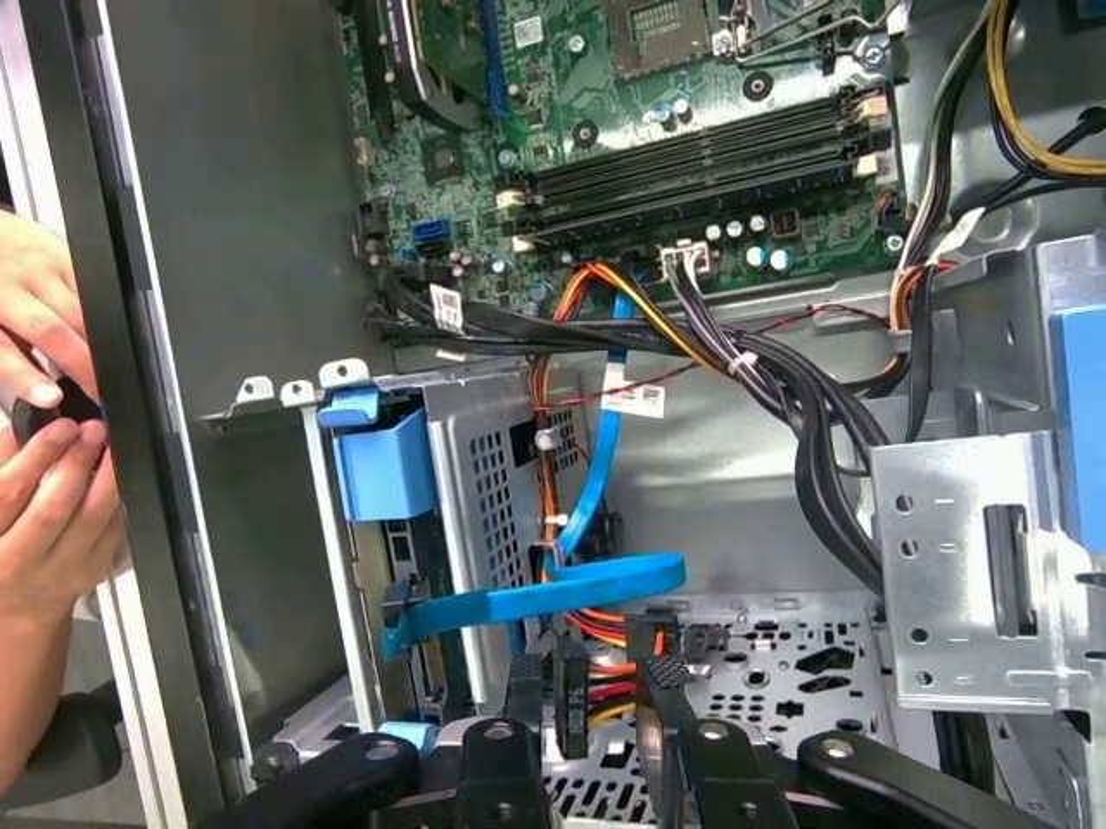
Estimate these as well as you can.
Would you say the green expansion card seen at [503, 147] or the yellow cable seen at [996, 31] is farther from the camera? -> the green expansion card
